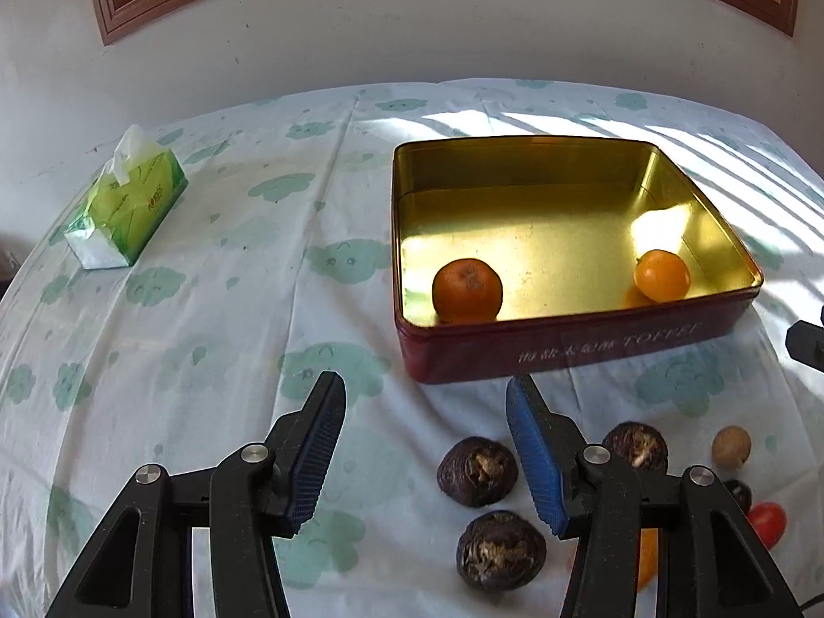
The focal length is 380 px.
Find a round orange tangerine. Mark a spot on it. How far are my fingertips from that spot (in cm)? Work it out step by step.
Where the fingertips would meet: at (423, 380), depth: about 13.1 cm
Round orange tangerine: at (468, 289), depth: about 20.3 cm
Ahead = object depth - fingertip depth = 20.3 - 13.1 = 7.2 cm
Right of the fingertips: about 2.4 cm
Down from the fingertips: about -3.1 cm
Total distance = sqrt(ahead^2 + right^2 + down^2) = sqrt(7.2^2 + 2.4^2 + (-3.1)^2) = 8.2 cm
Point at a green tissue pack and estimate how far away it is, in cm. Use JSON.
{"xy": [141, 184], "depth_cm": 29.3}
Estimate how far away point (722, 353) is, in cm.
19.1
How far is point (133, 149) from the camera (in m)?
0.275
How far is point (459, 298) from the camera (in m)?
0.202
